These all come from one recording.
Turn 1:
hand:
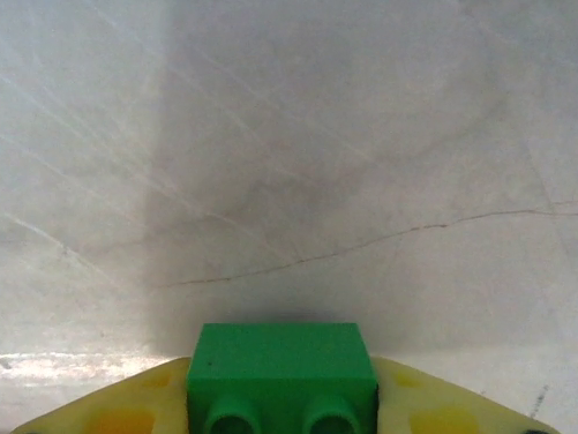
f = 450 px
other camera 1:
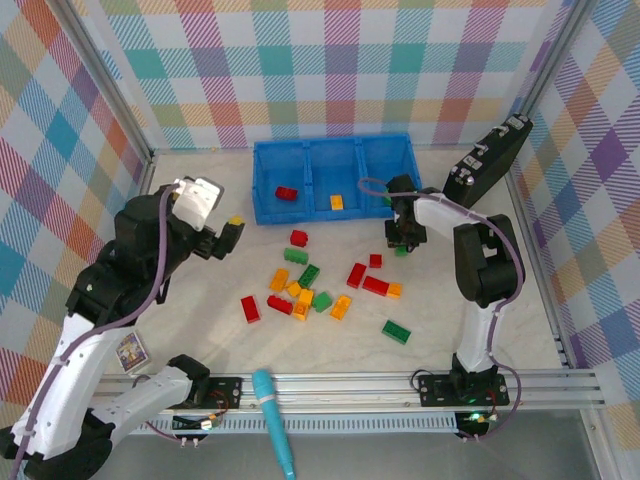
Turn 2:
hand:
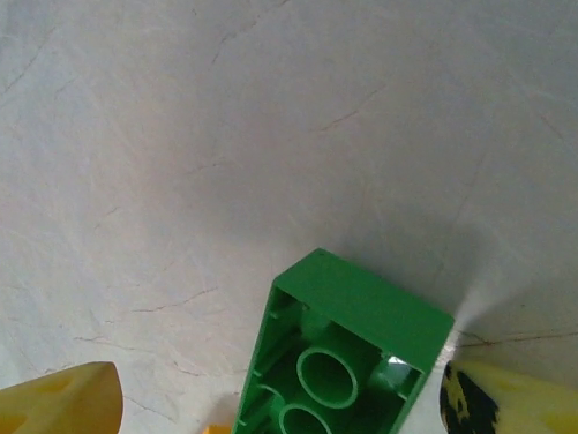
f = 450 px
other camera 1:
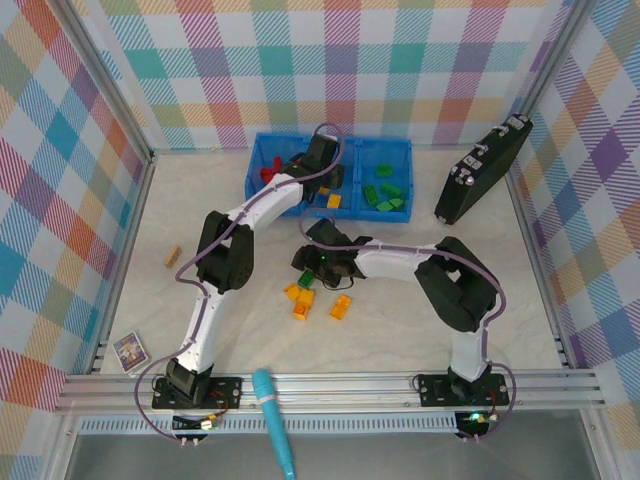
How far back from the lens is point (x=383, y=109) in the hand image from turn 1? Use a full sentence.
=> The depth at point (x=383, y=109) in the hand image from turn 1 is 8.8cm.
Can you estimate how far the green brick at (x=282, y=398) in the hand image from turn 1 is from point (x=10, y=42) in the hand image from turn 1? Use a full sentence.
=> distance from point (x=10, y=42) in the hand image from turn 1 to the green brick at (x=282, y=398) in the hand image from turn 1 is roughly 8.0cm
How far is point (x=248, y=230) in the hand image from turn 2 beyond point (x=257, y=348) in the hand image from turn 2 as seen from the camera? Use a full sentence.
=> Behind point (x=257, y=348) in the hand image from turn 2, at a greater camera distance, sits point (x=248, y=230) in the hand image from turn 2, by 2.3cm.
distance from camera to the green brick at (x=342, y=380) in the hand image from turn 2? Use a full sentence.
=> The green brick at (x=342, y=380) in the hand image from turn 2 sits 9.1cm from the camera.
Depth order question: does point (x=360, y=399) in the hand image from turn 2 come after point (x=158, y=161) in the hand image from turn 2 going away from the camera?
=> No.
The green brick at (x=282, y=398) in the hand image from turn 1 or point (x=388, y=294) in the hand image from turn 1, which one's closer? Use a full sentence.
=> Weighing point (x=388, y=294) in the hand image from turn 1 against the green brick at (x=282, y=398) in the hand image from turn 1 for camera distance, the nearer is the green brick at (x=282, y=398) in the hand image from turn 1.
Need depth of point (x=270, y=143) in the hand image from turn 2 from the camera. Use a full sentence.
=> Relative to the camera, point (x=270, y=143) in the hand image from turn 2 sits at a depth of 10.5cm.
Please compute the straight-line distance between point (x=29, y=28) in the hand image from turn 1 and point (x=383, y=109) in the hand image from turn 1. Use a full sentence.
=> The segment joining point (x=29, y=28) in the hand image from turn 1 and point (x=383, y=109) in the hand image from turn 1 has a length of 6.8cm.
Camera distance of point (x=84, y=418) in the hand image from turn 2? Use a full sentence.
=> Along the camera's viewing axis, point (x=84, y=418) in the hand image from turn 2 is 7.7cm out.
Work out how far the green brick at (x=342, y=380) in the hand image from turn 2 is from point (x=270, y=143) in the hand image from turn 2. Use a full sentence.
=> Point (x=270, y=143) in the hand image from turn 2 lies at a distance from the green brick at (x=342, y=380) in the hand image from turn 2 of about 5.4cm.
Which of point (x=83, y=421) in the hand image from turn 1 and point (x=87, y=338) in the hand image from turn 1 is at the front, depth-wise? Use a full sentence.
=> For point (x=83, y=421) in the hand image from turn 1 versus point (x=87, y=338) in the hand image from turn 1, closer to the camera is point (x=83, y=421) in the hand image from turn 1.
